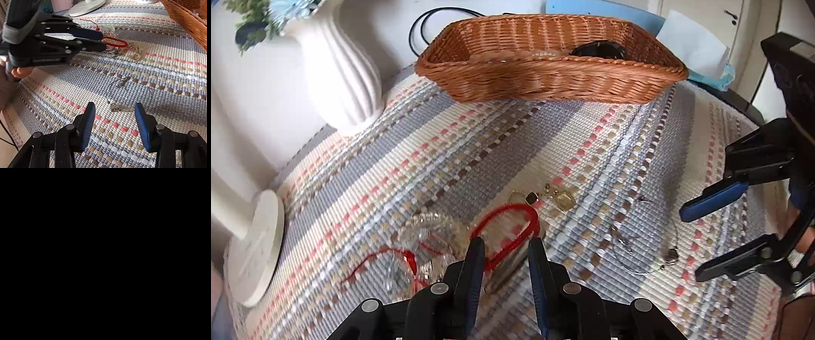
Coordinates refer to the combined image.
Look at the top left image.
[request] Which is closest to the camera between point (90, 59) and the basket at (200, 26)?
[reply] the basket at (200, 26)
[request] delta depth point (173, 10) vs point (73, 138)? Use centimetres.
[reply] about 8.8cm
[request] Estimate how far from the lens the small charm at (115, 107) is. Use centimetres.
[reply] about 15.1cm
[request] What's the range from the camera to point (199, 33)? Use centimetres.
[reply] about 12.4cm
[request] For this image, determine the depth of point (185, 96). Use centimetres.
[reply] about 12.3cm
